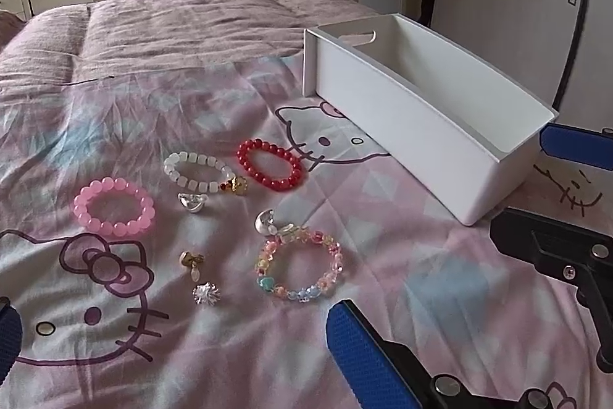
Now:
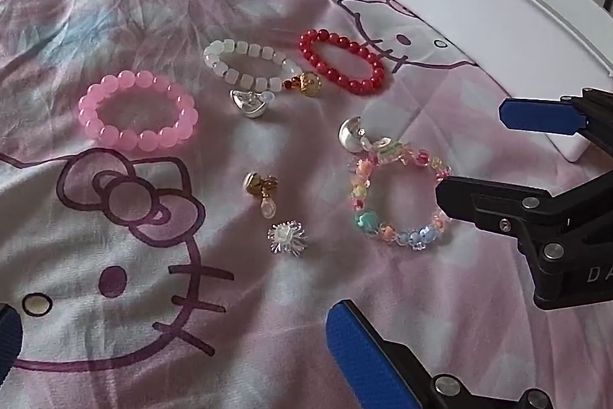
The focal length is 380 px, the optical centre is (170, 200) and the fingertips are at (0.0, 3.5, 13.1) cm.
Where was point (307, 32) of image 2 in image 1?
[244, 142]
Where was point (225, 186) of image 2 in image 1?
[169, 260]
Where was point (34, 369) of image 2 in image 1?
[42, 365]
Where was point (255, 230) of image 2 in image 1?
[186, 289]
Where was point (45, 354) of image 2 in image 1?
[50, 356]
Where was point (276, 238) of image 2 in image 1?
[198, 294]
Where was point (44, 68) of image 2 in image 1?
[50, 170]
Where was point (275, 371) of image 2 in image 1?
[189, 373]
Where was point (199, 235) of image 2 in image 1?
[148, 291]
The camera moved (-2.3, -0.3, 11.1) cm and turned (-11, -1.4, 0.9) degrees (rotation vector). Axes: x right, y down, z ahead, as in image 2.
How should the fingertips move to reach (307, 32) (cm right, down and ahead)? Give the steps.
Same point in image 1: (244, 142)
Lens distortion: too large to triangulate
Depth by eye ≈ 28.3 cm
Right of the camera ≈ 11.5 cm
Down from the camera ≈ -14.1 cm
From the fingertips = (right, down, depth) - fingertips = (11.5, -14.1, 28.3) - (0.0, 3.5, 13.1) = (11.5, -17.6, 15.2) cm
Is that point where the fingertips would close? no
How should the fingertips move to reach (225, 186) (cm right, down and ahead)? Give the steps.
Same point in image 1: (169, 260)
Lens distortion: small
Corrected for the turn = (169, 260) rotated by (11, 1.4, -0.9) degrees = (179, 186)
Disparity in x = 179 - 225 = -46 px
Pixels from centre = 179 - 170 = 9 px
Depth = (focal length * move right - pixels from centre * move ahead) / disparity = (380 * (-2.3) - 9 * 11.1) / (-46) = (-874 - 99.9) / (-46) = -973.9 / (-46) = 21.2 cm
Right of the camera = (x - centre x) * depth / focal length = (225 - 170) * 21.2 / 380 = 3.1 cm
Down from the camera = (y - centre y) * depth / focal length = (186 - 200) * 21.2 / 380 = -0.8 cm
From the fingertips = (right, down, depth) - fingertips = (3.1, -0.8, 21.2) - (0.0, 3.5, 13.1) = (3.1, -4.3, 8.1) cm
Is that point where the fingertips would close? no
